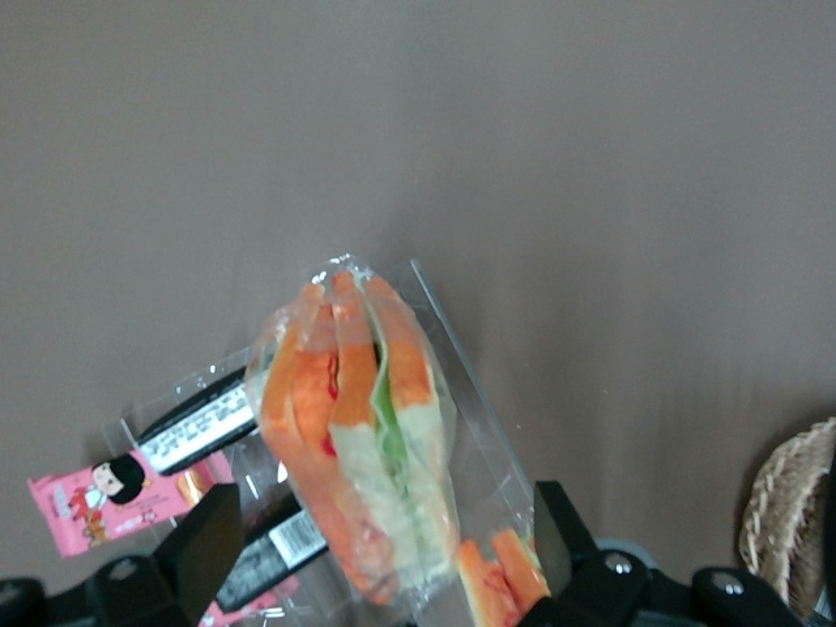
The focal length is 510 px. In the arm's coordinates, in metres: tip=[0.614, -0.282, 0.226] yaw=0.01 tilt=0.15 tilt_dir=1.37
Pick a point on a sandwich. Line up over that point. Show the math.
Sandwich: at (358, 443)
Going straight down, the gripper lands at: (392, 480)
Error right in the picture ≈ -0.009 m
Error up in the picture ≈ 0.015 m
Picture right, in the arm's axes = (cos(yaw), sin(yaw)) = (cos(0.01), sin(0.01)) = (1.000, 0.010)
Picture up, in the arm's axes = (-sin(yaw), cos(yaw)) = (-0.010, 1.000)
Move = error right * picture right + error up * picture up = -0.009 * (1.000, 0.010) + 0.015 * (-0.010, 1.000) = (-0.009, 0.015) m
Target = tip + move = (0.614, -0.282) + (-0.009, 0.015) = (0.605, -0.267) m
Distance to move = sqrt((-0.009)^2 + 0.015^2) = 0.017 m
Lined up before the move (within 0.02 m)? 0.017 < 0.02, so yes
